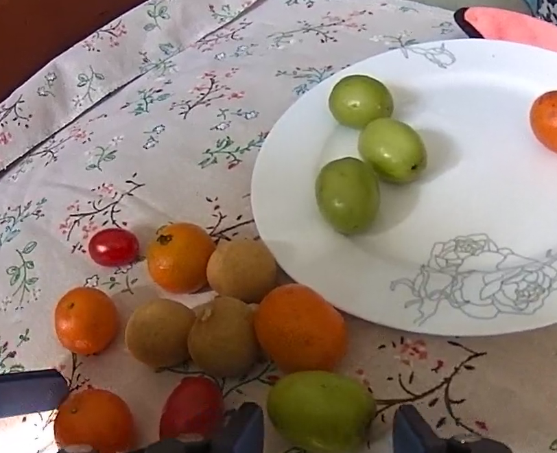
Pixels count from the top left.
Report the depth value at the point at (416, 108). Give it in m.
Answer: About 0.270 meters
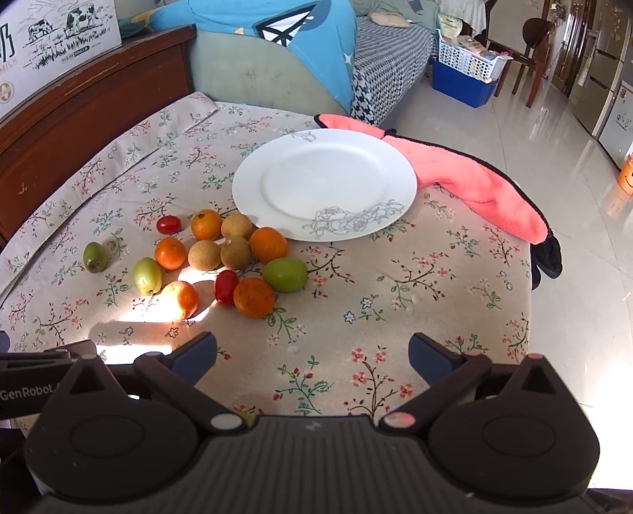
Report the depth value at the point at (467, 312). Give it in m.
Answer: About 0.235 meters
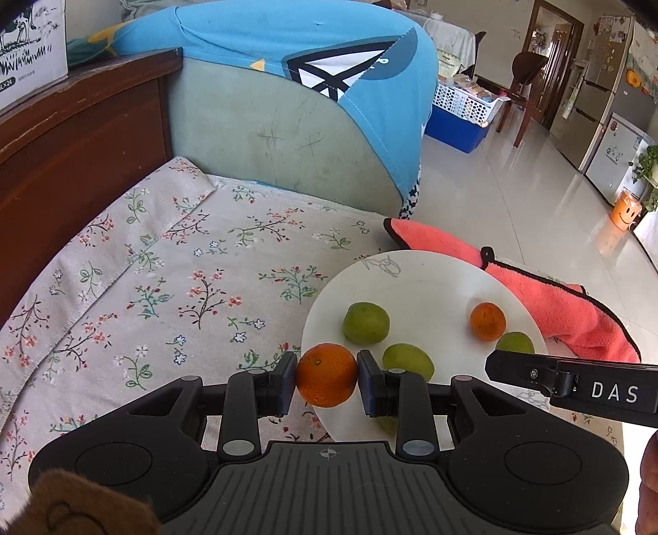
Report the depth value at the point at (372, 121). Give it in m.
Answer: About 0.281 meters
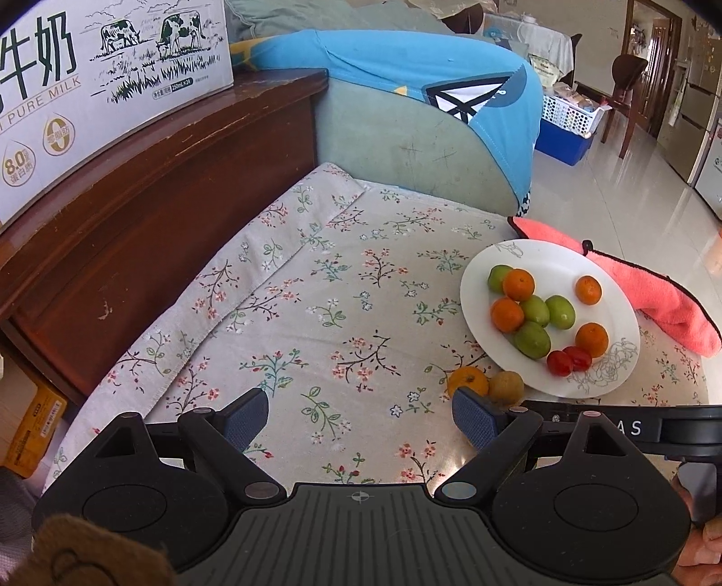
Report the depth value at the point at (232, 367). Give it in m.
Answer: About 0.273 meters
